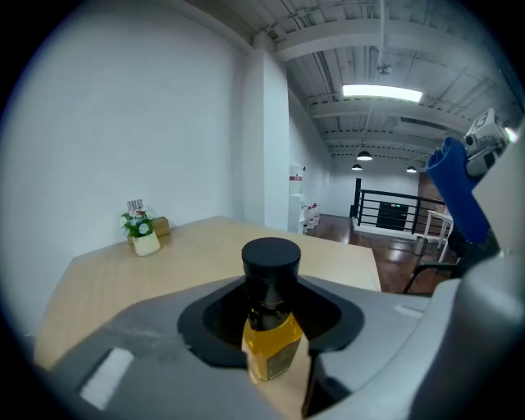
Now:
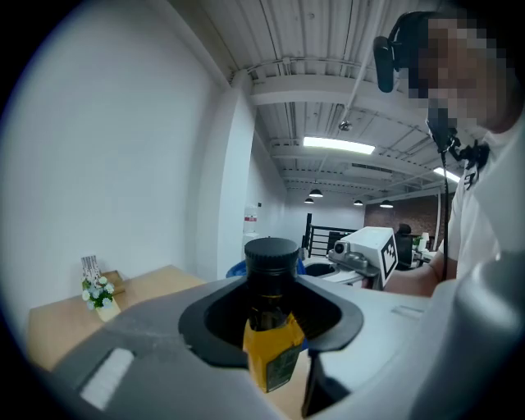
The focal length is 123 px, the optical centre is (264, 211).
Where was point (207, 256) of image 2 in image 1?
[254, 209]
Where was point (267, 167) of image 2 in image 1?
[308, 129]
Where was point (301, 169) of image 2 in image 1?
[345, 130]
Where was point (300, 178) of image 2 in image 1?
[345, 141]
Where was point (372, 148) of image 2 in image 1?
[421, 96]
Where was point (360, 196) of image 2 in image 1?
[413, 161]
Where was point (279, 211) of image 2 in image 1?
[324, 179]
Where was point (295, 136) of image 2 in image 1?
[333, 90]
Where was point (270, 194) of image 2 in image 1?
[314, 158]
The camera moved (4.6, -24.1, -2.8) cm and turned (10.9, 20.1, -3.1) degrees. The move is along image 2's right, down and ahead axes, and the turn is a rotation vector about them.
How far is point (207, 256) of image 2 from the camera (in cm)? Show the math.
Same point in image 1: (254, 209)
Lens distortion: too large to triangulate
Estimated depth ≈ 105.6 cm
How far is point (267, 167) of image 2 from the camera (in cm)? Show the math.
Same point in image 1: (308, 129)
Lens distortion: too large to triangulate
Estimated depth ≈ 307.4 cm
